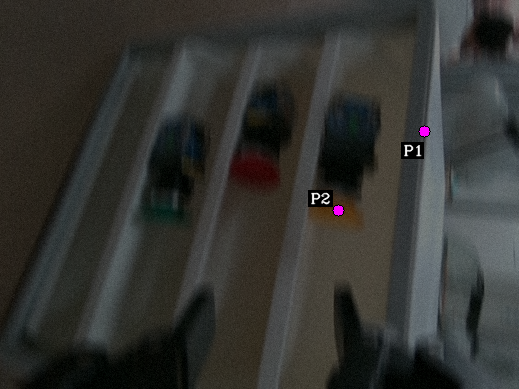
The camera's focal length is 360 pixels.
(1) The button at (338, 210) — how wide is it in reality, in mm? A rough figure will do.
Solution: 15
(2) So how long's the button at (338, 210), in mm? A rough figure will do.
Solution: 33
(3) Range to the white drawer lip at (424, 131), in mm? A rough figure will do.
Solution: 196
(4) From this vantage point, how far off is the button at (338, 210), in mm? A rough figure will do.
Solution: 218
